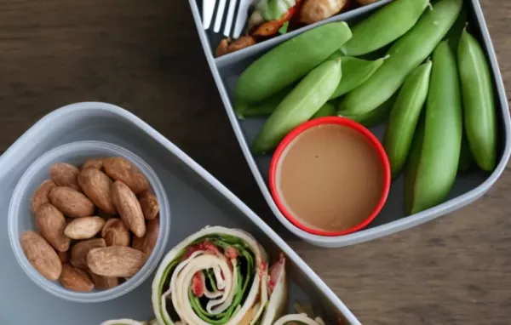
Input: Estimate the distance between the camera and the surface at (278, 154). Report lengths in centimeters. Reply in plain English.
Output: I'd estimate 46.3cm.
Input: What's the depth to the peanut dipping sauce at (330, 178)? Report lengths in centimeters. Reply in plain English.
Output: It's roughly 46.6cm from the lens.
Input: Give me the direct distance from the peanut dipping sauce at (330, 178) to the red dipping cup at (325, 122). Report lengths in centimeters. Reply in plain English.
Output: My estimate is 2.5cm.
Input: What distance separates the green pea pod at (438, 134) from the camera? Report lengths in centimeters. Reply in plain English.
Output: The green pea pod at (438, 134) sits about 46.3cm away.
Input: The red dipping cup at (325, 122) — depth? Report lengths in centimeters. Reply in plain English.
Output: Maybe 46.8cm.
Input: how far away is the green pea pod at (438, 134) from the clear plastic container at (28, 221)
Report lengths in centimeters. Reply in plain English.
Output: 19.5cm or so.
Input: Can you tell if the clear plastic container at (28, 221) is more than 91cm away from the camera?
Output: Nope
